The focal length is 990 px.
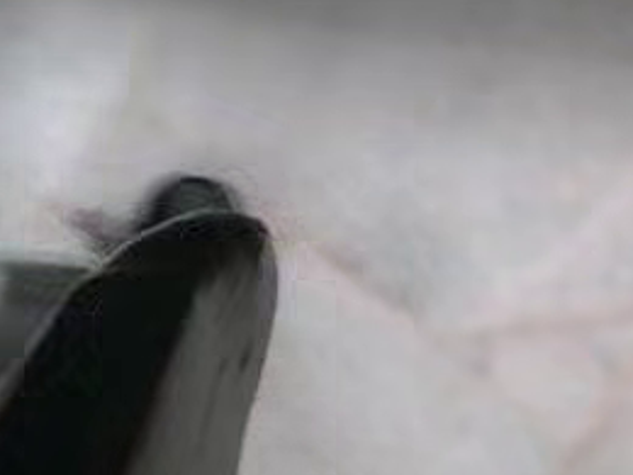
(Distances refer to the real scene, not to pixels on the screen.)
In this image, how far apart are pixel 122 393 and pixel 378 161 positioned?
1.821 ft

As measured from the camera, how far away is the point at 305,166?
61.1cm

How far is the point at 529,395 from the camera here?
0.656 metres

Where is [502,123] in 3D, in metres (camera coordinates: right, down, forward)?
(0.120, -0.074, 0.620)

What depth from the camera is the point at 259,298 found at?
0.097 metres

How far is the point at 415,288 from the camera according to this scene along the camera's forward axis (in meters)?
0.633

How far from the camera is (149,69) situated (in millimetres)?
591

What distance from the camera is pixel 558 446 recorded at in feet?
2.184

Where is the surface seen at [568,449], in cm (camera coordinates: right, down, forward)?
(17.4, 14.6, 66.7)

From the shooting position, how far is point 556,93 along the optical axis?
620 mm

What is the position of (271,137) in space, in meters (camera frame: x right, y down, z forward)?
(-0.027, -0.062, 0.606)

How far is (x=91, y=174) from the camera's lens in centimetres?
60.0

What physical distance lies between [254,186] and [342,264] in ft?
0.244

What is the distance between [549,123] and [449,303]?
13.4 cm

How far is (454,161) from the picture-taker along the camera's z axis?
620 mm

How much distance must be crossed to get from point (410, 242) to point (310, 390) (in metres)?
0.115
